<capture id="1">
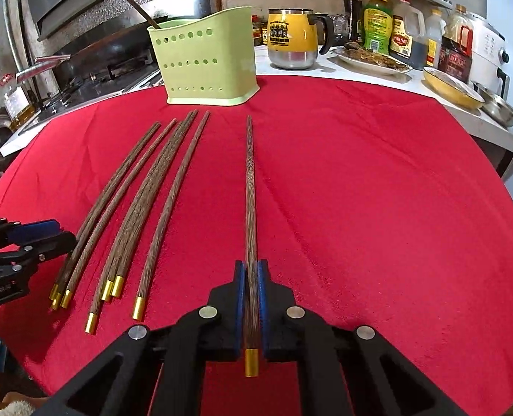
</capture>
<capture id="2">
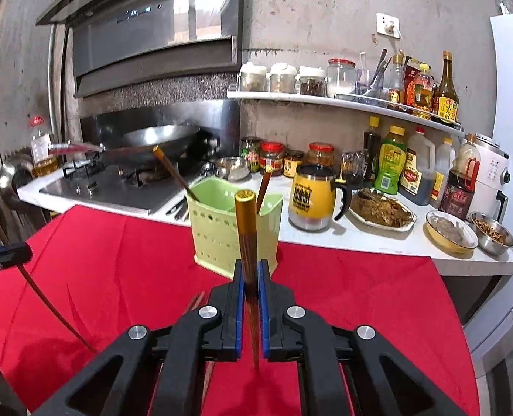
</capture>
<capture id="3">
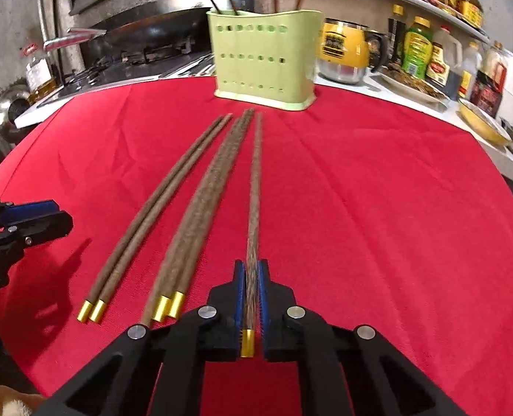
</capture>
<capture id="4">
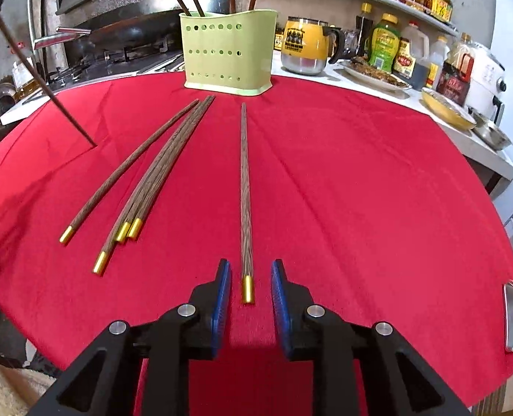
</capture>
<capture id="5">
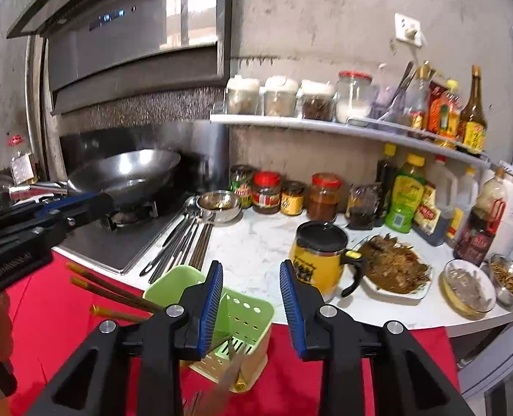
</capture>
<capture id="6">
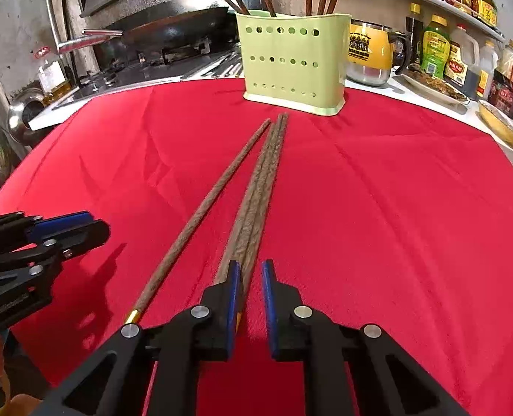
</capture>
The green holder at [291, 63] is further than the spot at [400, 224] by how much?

0.083 metres

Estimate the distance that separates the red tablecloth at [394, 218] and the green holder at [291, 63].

0.211 metres

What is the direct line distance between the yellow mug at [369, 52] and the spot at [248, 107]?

0.263 metres

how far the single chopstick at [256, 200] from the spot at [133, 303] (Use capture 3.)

0.111 metres

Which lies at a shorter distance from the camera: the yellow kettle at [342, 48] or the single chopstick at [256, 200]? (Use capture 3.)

the single chopstick

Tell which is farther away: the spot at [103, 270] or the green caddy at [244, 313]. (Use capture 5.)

the spot at [103, 270]

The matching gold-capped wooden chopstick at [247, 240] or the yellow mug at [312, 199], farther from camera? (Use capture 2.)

the yellow mug

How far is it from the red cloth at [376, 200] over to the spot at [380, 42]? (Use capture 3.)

0.342 metres

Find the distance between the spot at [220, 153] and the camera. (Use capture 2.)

0.864 metres

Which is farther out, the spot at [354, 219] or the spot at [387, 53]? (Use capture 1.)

the spot at [387, 53]

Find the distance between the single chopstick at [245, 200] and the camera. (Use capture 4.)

0.168 metres

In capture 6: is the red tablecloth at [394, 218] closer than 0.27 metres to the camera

yes

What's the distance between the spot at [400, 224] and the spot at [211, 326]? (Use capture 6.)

0.154 metres

